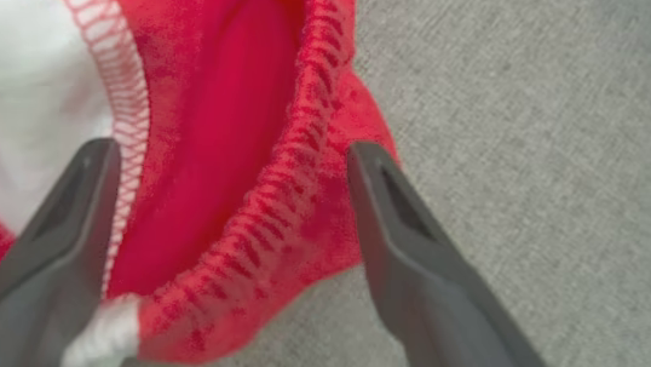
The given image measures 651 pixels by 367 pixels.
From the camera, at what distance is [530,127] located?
0.154m

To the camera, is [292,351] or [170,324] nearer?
[170,324]

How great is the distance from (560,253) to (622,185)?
2.6cm

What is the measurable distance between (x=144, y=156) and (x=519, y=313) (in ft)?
0.300

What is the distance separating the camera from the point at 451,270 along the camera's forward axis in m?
0.079

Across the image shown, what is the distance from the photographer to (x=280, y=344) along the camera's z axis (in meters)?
0.127

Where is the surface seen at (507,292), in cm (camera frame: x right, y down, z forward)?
(4.0, 2.4, 14.3)

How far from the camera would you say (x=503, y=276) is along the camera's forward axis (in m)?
0.143

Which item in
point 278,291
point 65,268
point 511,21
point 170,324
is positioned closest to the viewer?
point 65,268

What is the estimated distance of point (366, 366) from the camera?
0.430ft

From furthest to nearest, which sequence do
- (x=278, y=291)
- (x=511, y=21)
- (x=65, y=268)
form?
(x=511, y=21) → (x=278, y=291) → (x=65, y=268)

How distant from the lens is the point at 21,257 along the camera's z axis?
0.242ft

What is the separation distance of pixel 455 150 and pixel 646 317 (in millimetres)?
59

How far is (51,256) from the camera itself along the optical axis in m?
0.074

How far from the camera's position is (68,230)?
0.255 feet

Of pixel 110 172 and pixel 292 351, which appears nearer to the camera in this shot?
pixel 110 172

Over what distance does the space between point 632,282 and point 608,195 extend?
0.021 m

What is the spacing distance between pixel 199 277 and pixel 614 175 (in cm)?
11.3

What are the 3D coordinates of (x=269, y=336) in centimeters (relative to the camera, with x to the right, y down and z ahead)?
(-1.2, 3.2, 12.7)

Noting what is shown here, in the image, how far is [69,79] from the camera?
8.4 cm

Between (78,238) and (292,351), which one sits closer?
(78,238)

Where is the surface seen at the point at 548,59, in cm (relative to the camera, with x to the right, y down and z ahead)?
(5.8, -3.3, 16.0)
